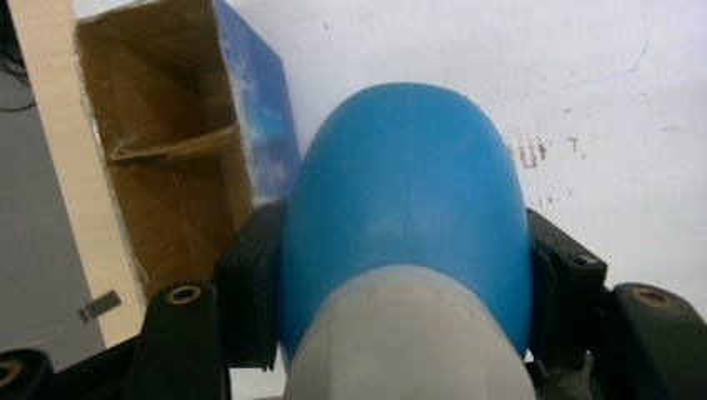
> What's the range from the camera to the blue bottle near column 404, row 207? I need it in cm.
7.2 cm
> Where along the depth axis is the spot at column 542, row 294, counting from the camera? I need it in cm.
7.8 cm
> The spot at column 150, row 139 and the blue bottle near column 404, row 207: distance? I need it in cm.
28.8 cm
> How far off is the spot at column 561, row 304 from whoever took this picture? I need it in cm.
7.4 cm
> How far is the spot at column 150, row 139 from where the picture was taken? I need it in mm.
294 mm
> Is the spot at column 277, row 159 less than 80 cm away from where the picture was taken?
yep
